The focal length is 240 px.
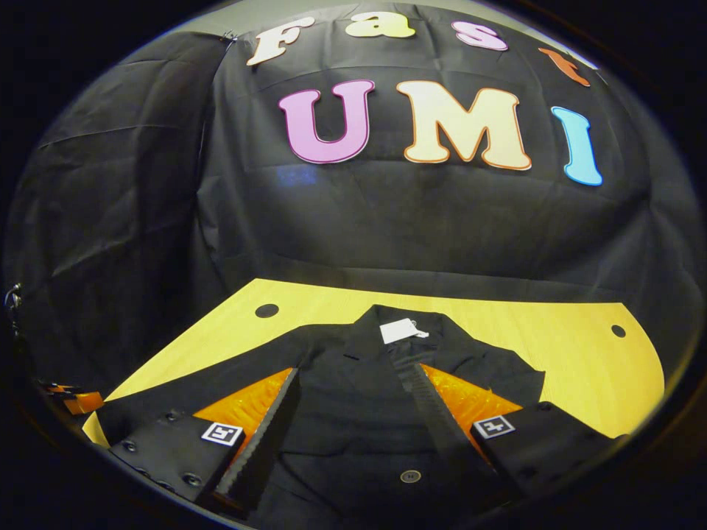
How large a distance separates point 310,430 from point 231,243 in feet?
2.51

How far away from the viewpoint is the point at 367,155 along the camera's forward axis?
626mm

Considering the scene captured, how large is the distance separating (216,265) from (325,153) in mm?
581

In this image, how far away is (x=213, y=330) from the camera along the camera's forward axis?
38.3cm

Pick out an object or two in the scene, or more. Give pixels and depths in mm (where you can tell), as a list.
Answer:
- bench (568, 353)
- black garment (356, 412): 225 mm

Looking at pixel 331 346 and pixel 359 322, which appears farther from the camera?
pixel 359 322

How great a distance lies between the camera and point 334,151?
0.64m

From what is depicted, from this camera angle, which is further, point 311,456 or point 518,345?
point 518,345

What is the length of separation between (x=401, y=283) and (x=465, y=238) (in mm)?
248

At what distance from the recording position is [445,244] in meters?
0.66

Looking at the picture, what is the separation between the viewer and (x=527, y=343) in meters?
0.32

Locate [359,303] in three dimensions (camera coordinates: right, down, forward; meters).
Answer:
(0.013, 0.088, 0.488)

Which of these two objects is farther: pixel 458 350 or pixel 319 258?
pixel 319 258

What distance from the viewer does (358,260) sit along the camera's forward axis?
29.64 inches

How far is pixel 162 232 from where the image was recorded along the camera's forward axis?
612mm

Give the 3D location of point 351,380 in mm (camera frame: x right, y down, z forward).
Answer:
(-2, 169, 283)

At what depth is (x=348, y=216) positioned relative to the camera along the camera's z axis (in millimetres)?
709

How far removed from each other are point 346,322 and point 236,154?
0.75 metres
